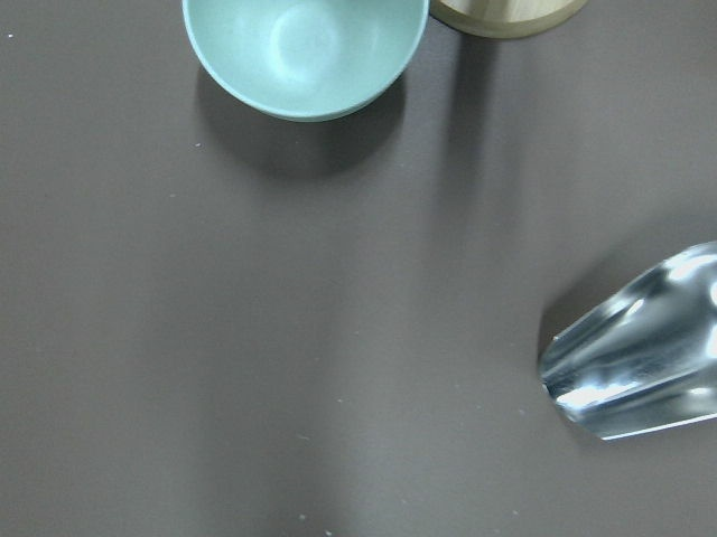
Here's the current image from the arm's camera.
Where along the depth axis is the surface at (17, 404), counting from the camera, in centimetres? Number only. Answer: 33.2
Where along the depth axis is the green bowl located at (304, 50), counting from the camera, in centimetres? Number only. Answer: 33.6
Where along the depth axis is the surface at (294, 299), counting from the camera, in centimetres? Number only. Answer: 33.5
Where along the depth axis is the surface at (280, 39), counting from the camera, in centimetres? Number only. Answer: 33.6
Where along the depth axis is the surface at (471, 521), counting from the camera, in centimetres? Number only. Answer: 33.0
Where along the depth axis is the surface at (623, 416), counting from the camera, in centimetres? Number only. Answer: 30.9
